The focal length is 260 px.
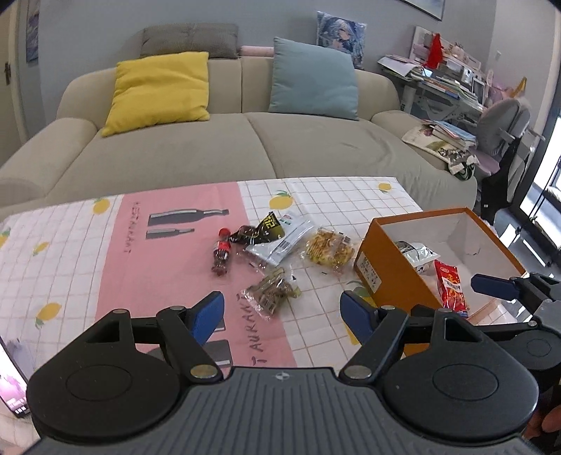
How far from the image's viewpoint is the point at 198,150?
75.9 cm

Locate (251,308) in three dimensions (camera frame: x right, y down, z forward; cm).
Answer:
(-4.6, 11.4, 38.7)

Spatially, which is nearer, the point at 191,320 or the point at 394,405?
the point at 394,405

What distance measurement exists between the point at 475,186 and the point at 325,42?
1.116 metres

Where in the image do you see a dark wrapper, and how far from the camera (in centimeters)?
[266, 226], 47.2 centimeters

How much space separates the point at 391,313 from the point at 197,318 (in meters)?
0.078

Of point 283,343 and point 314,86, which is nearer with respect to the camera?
point 283,343

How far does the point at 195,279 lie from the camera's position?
0.411 m

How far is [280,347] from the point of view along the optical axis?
1.120 ft

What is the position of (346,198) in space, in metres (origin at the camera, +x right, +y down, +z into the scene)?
(0.166, -0.092, 0.655)

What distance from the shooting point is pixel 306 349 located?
34.2 cm

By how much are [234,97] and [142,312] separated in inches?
43.95

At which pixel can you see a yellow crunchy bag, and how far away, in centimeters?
(329,245), 46.8 centimeters

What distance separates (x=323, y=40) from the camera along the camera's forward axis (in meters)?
1.167

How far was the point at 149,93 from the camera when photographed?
0.856 m

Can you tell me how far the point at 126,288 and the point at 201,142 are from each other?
57.8 centimetres

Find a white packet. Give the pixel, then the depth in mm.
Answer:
(281, 242), 461 mm

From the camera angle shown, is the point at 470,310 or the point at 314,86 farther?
the point at 314,86

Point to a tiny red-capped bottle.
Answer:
(220, 253)

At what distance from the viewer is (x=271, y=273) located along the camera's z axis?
0.422m

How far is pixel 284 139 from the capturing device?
0.883 metres

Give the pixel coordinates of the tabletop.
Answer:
(70, 245)
